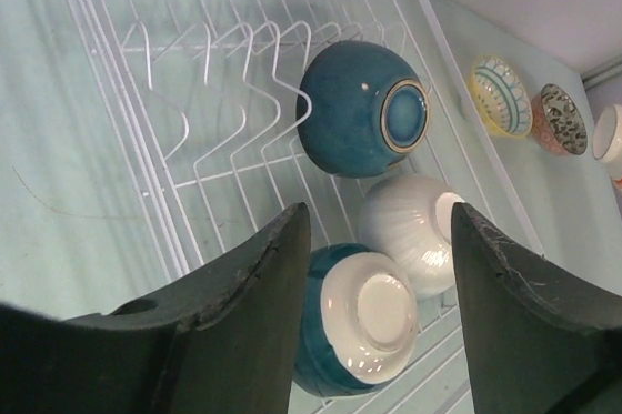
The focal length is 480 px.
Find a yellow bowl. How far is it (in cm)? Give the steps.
Position in the image: (499, 94)
Edges: (484, 56), (518, 138)
Span in pixels = √((518 − 484)² + (138 − 56)²) = 89 px
Physical span ≈ 12.0 cm
Depth = focal length × physical span ÷ span in pixels = 480 × 12.0 ÷ 89 = 64.7 cm
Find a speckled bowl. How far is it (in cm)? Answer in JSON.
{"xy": [562, 118], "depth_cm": 76.7}
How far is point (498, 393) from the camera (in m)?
0.086
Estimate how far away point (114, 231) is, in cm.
32.6
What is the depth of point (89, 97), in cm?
34.6
